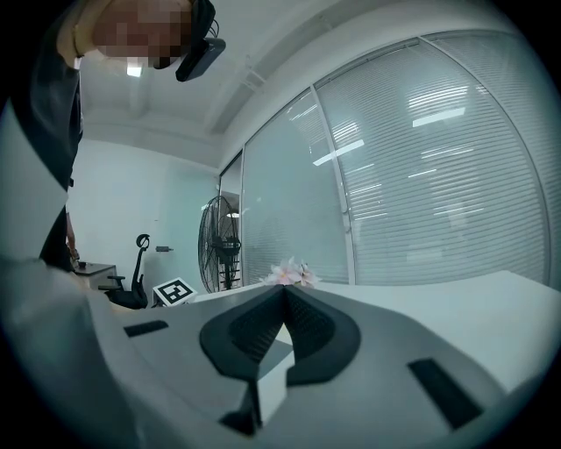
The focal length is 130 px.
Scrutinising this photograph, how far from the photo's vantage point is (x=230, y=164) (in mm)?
1887

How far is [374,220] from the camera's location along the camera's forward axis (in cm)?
54.9

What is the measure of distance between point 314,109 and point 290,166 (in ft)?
1.66

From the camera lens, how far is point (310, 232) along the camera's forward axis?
0.79 meters

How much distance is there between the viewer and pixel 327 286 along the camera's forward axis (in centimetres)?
61.0

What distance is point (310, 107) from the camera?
0.86m

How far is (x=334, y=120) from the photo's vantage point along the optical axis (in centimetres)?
72.3

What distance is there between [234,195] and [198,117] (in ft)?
6.43

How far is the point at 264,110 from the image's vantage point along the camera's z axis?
4.334ft

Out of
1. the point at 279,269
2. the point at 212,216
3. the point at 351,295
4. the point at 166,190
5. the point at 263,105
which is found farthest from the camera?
the point at 166,190

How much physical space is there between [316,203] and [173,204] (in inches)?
78.21

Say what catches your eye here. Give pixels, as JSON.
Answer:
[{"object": "page", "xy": [274, 387]}]

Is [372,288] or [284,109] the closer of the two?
[372,288]

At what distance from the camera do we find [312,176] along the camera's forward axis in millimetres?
814

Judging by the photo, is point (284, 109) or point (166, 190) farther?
point (166, 190)

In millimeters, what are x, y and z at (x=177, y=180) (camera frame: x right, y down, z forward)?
(-1641, -651, 1678)

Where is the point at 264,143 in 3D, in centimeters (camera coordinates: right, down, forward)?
(-20.0, -81.7, 124.7)

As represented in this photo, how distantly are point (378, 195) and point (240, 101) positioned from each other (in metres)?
2.62
